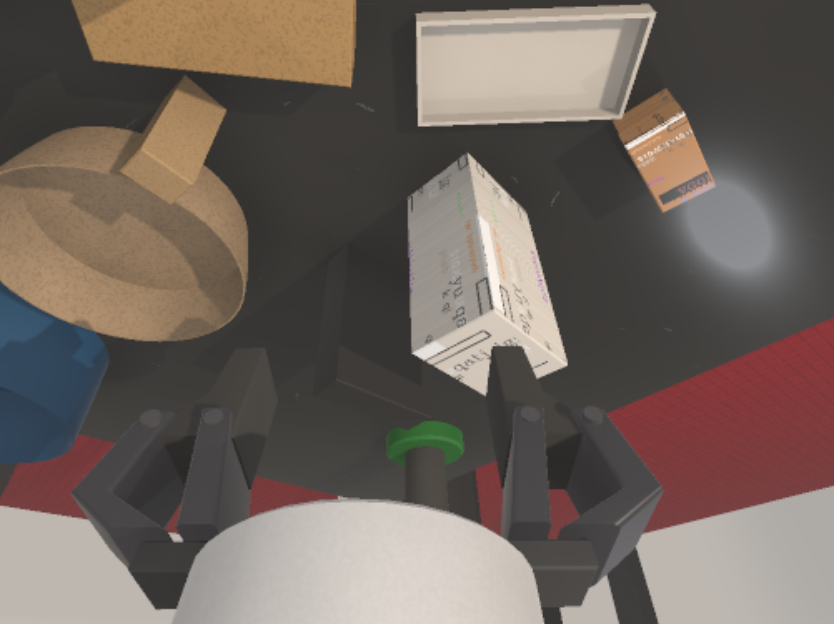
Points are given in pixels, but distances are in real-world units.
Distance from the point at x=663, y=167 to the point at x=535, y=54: 9 centimeters
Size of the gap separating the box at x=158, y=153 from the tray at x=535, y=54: 10 centimeters
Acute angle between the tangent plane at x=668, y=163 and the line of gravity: 90°
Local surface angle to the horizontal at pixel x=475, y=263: 90°
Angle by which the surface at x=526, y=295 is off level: 90°
